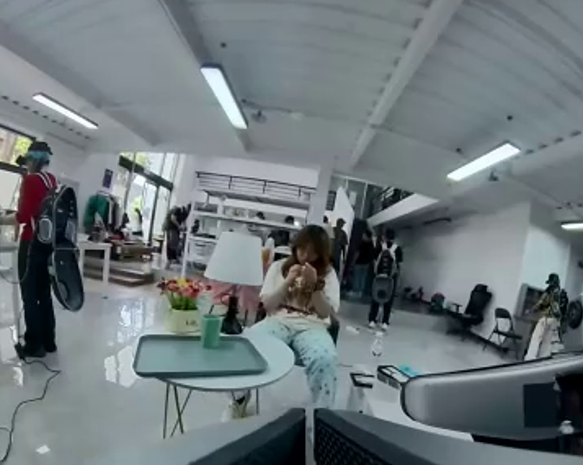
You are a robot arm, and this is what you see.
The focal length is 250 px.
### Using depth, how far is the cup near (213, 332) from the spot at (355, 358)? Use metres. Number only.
2.30

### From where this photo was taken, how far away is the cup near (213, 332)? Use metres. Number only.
0.66

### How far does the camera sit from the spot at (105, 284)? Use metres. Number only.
2.98

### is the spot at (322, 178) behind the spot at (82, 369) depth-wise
Yes.

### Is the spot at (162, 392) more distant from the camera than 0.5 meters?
Yes.

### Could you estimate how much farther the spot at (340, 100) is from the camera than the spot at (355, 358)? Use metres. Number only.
0.41

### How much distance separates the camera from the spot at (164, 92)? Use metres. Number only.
3.04

